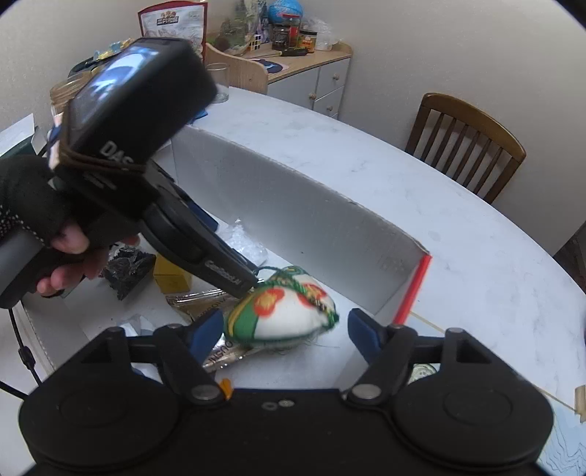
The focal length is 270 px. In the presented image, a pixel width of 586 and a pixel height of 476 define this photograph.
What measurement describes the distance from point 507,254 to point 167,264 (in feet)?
1.557

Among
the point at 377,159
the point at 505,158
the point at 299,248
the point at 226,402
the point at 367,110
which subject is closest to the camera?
the point at 226,402

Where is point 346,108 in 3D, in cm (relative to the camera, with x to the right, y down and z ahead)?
(25.9, -61.7, 105.6)

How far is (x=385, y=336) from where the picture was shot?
94mm

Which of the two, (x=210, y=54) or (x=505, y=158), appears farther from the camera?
(x=505, y=158)

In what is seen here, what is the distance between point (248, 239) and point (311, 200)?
94mm

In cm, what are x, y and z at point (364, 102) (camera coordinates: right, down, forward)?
(32.5, -62.1, 99.1)

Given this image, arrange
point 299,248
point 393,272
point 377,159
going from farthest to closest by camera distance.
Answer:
1. point 377,159
2. point 299,248
3. point 393,272

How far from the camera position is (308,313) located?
14.8 cm

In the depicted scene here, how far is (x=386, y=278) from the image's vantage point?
21.3 centimetres

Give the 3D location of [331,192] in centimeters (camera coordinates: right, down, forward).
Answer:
(3.3, -4.3, 19.7)

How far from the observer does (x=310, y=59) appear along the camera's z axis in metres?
0.692

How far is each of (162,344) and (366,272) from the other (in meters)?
0.182

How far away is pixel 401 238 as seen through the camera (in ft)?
0.592

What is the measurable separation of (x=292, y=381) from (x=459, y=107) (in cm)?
99.8

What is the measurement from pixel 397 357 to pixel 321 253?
0.572 feet

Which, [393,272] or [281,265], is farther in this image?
[281,265]

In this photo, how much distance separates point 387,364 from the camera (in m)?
0.069

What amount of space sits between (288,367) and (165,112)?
207 millimetres

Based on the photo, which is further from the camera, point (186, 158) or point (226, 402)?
point (186, 158)

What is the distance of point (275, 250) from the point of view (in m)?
0.283

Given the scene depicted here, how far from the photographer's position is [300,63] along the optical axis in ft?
2.134

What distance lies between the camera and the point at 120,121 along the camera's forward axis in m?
0.083
